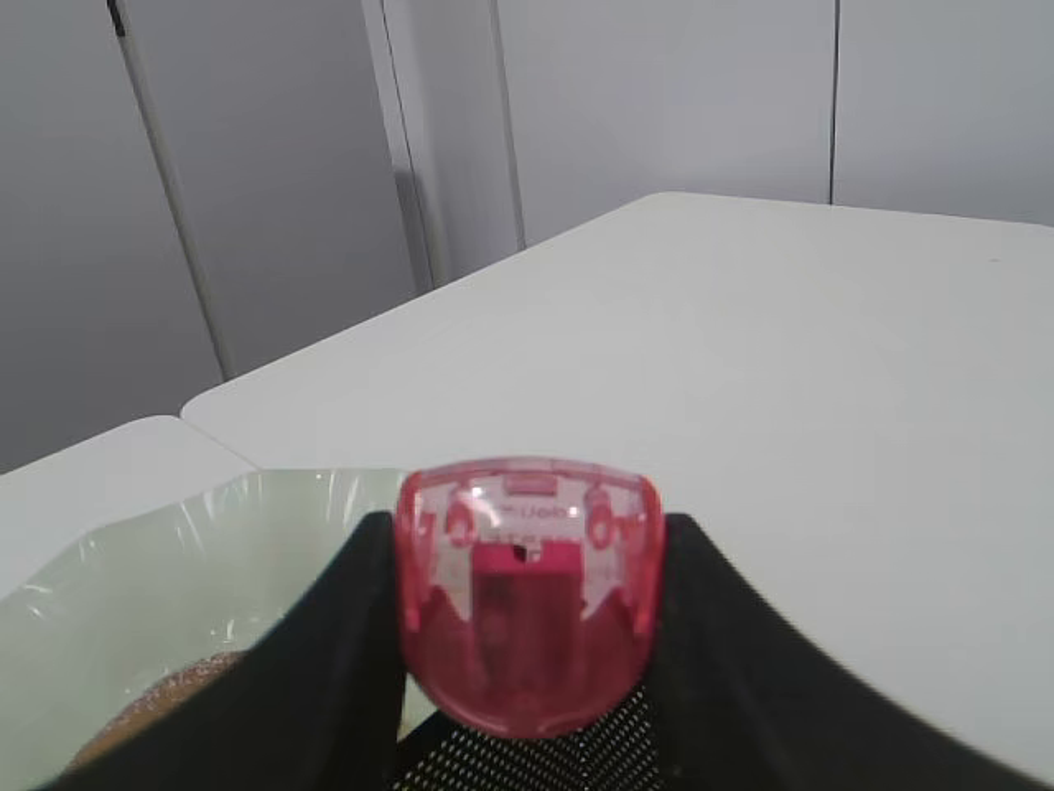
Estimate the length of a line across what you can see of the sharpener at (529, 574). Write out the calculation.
Physical span ~ 4.0 cm
Edges: (529, 458), (529, 737)
Apparent span = 737 - 458 = 279 px
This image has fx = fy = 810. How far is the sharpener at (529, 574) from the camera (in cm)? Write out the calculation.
Distance from the camera = focal length * physical span / apparent span = 810 * 4.0 / 279 = 11.6 cm
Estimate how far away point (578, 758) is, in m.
0.218
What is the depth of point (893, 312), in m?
0.574
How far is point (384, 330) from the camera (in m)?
0.688
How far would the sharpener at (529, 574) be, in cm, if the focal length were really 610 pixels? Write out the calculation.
Distance from the camera = focal length * physical span / apparent span = 610 * 4.0 / 279 = 8.7 cm
